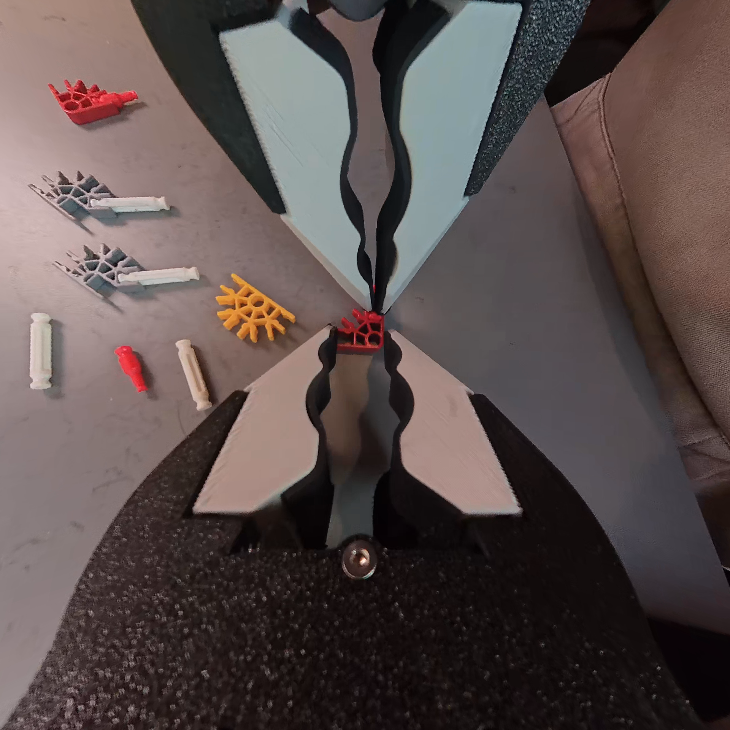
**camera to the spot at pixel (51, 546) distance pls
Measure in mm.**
117 millimeters or so.

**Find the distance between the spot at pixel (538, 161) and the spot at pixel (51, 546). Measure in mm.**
That's roughly 326 millimeters.

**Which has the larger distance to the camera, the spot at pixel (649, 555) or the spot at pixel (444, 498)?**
The spot at pixel (649, 555), I'd say.

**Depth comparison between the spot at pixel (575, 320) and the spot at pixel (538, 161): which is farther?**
My answer is the spot at pixel (538, 161).

